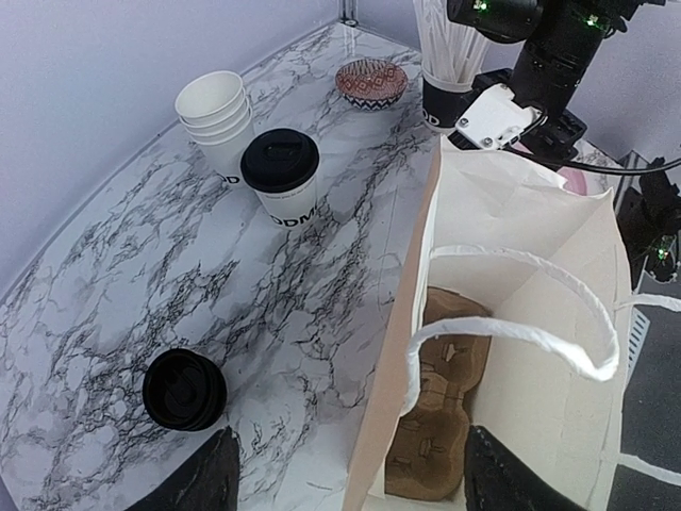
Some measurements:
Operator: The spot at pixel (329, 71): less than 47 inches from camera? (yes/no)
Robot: Yes.
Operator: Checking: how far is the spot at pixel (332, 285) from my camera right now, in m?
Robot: 0.436 metres.
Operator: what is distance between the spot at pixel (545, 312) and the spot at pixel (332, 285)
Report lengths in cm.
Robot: 25.7 centimetres.
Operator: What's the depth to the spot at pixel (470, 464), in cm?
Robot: 8.5 centimetres.
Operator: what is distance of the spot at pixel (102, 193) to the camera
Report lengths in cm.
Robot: 52.5 centimetres.
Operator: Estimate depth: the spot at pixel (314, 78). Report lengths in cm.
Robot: 61.7 centimetres.
